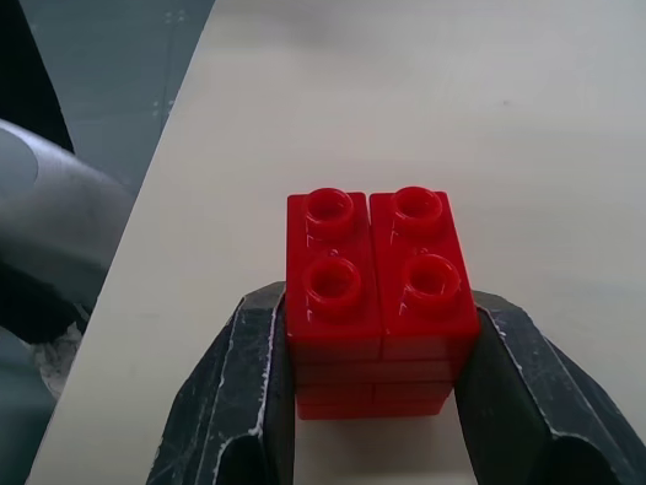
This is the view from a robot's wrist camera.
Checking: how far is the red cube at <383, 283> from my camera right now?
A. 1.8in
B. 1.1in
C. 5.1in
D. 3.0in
D
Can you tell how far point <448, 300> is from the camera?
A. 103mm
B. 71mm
B
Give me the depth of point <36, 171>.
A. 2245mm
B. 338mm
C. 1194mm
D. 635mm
B
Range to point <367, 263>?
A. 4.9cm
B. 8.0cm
B
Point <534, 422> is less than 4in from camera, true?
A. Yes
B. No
A
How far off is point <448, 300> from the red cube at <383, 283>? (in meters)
0.011m
